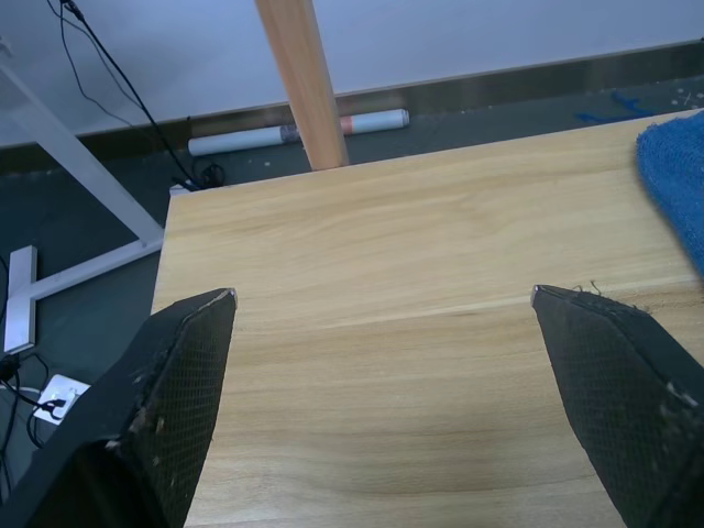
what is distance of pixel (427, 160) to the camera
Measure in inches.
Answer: 10in
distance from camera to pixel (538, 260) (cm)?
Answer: 20cm
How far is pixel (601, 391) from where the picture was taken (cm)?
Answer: 8cm
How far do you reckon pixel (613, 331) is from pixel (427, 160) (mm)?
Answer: 186mm
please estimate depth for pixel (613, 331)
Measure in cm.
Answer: 7cm
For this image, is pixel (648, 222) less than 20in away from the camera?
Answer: yes
